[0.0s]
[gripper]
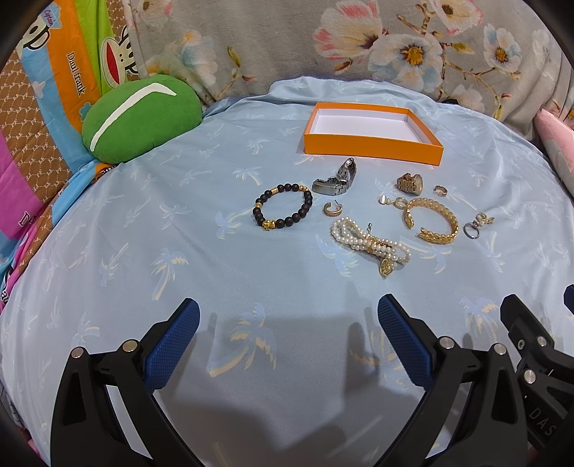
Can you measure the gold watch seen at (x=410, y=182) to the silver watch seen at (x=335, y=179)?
3.3 in.
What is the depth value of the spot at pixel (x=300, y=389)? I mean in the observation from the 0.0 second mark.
4.0 in.
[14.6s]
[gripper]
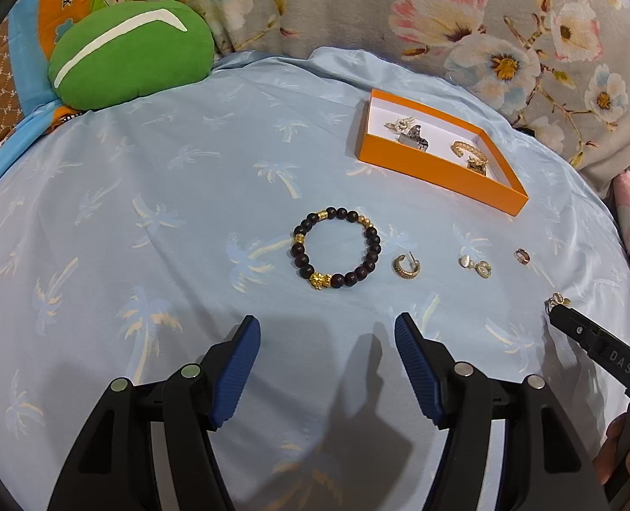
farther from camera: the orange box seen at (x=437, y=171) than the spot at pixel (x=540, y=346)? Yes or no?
Yes.
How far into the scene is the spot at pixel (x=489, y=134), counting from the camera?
14.6 in.
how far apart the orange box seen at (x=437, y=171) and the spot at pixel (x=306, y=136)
5.8 in.
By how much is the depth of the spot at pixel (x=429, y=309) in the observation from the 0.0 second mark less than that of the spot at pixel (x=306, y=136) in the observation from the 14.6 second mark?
5.8 in.
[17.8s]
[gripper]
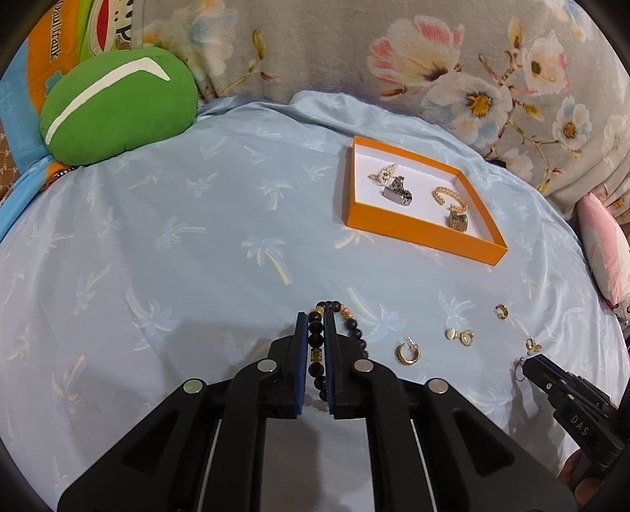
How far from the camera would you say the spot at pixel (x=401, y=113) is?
17.3 in.
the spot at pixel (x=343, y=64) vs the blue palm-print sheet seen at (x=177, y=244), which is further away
The spot at pixel (x=343, y=64).
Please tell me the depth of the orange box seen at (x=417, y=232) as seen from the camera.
9.3 in.
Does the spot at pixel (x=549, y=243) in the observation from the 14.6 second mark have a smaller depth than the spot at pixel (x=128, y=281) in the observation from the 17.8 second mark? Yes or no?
No.
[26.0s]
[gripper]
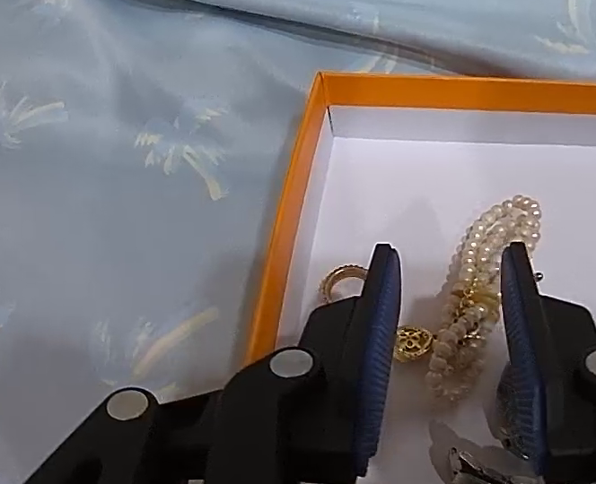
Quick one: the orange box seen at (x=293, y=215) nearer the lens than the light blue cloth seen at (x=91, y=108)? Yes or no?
Yes.
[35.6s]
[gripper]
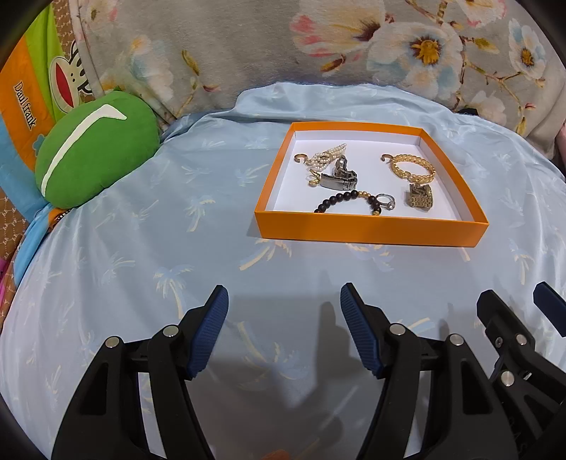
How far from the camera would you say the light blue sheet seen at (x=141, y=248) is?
7.8 in.
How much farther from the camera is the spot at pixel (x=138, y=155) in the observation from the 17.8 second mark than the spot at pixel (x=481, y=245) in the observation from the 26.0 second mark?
5.0 in.
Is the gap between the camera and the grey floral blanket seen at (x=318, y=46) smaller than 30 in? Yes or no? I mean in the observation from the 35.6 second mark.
Yes.
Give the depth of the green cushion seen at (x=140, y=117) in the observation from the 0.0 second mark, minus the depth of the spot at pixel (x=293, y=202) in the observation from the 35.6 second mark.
7.5 in.
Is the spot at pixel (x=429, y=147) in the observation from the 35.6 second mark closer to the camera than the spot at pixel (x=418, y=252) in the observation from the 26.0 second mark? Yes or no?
No.
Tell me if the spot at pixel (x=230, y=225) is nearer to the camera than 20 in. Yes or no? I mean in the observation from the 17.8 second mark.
Yes.
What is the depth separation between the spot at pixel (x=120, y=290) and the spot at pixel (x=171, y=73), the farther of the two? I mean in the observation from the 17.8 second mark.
6.9 in.
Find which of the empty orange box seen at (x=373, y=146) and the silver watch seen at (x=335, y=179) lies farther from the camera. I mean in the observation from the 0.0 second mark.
The empty orange box.
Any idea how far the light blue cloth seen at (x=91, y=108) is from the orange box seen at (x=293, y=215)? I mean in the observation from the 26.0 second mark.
4.8 in.
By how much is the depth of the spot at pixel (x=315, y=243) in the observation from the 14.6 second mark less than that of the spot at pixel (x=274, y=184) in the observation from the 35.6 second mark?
1.7 in.
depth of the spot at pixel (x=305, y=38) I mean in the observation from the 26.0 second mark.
8.5 in.
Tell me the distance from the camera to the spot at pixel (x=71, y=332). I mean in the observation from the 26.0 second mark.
6.9 in.
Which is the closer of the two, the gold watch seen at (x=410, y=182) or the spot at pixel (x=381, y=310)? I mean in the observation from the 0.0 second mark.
The spot at pixel (x=381, y=310).
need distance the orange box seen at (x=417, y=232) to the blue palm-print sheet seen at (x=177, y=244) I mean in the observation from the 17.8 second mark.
9.2 in.
